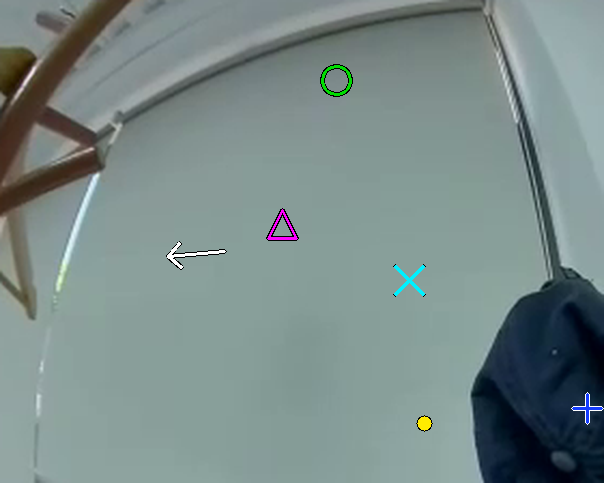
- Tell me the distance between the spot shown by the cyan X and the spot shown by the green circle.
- about 789mm
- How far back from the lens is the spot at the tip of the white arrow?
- about 1073mm
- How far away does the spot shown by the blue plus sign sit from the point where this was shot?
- about 94mm
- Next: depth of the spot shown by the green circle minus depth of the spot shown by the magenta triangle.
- about 229mm
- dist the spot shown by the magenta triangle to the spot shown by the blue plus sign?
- about 826mm
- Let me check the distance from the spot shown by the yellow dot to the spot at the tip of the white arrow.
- about 902mm
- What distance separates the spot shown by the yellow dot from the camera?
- about 490mm
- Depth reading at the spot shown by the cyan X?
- about 647mm
